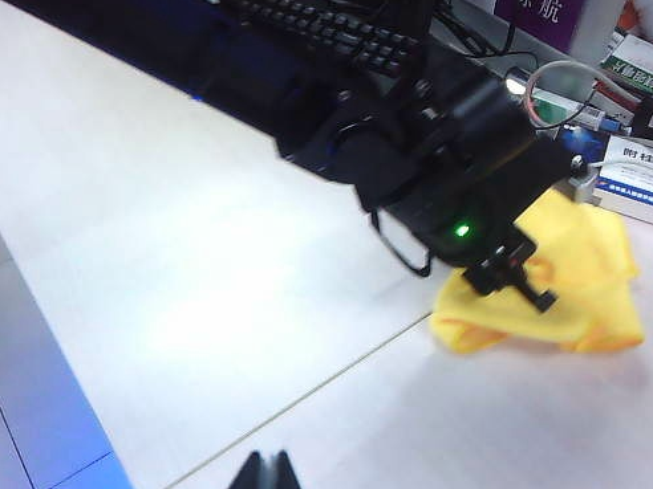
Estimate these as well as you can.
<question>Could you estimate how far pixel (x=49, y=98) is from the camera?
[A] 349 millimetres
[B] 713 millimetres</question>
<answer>B</answer>
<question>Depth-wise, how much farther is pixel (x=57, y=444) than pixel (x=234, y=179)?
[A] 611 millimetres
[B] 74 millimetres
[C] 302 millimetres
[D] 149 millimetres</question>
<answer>A</answer>
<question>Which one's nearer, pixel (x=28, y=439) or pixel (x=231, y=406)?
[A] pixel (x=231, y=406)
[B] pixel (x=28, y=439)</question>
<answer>A</answer>
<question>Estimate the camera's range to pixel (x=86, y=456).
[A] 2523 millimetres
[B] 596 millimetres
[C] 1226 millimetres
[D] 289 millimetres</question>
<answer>C</answer>
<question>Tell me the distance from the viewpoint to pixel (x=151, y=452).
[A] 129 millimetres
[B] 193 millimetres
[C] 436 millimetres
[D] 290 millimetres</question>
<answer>C</answer>
